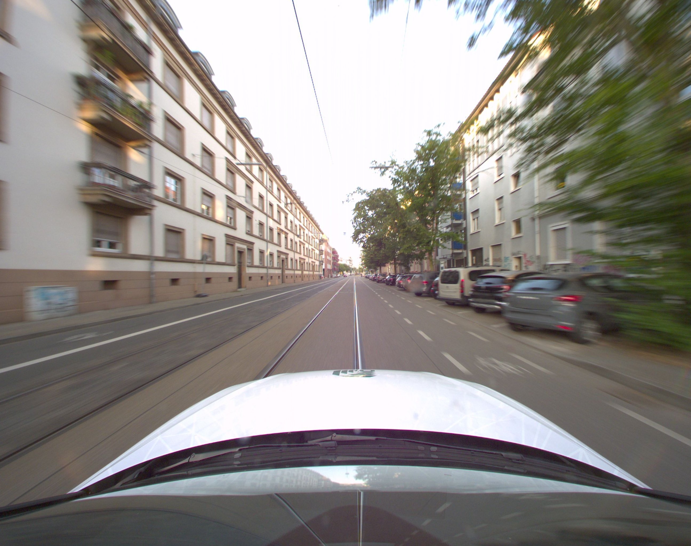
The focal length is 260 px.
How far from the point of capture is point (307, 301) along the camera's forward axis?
567 inches

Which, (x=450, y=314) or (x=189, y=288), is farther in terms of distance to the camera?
(x=189, y=288)

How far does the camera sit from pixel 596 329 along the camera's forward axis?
18.3 feet

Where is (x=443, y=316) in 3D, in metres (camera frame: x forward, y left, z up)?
(9.26, -3.33, -1.58)

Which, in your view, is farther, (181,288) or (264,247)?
(264,247)

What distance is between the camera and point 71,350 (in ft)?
17.6

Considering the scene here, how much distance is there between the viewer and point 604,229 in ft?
15.7

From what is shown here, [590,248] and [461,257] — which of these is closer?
[590,248]

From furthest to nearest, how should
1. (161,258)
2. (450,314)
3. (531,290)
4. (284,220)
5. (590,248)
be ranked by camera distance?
(284,220)
(161,258)
(450,314)
(531,290)
(590,248)

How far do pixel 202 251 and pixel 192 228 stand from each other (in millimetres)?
1810

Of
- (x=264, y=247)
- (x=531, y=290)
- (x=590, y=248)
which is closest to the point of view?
(x=590, y=248)

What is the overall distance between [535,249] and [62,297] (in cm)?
2189

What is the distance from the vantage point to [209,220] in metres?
18.8

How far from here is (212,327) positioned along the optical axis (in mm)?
7419

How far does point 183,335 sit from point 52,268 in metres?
6.90

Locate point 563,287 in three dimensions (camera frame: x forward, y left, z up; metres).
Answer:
(5.64, -4.65, -0.34)

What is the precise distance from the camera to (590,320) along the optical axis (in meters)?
5.55

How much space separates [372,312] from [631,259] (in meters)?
6.93

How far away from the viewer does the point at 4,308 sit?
25.5ft

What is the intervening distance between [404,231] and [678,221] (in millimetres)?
15315

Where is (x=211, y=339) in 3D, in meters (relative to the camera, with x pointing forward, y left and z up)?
(6.06, 3.26, -1.57)

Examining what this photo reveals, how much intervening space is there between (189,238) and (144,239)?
11.9 ft

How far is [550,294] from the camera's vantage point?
567cm
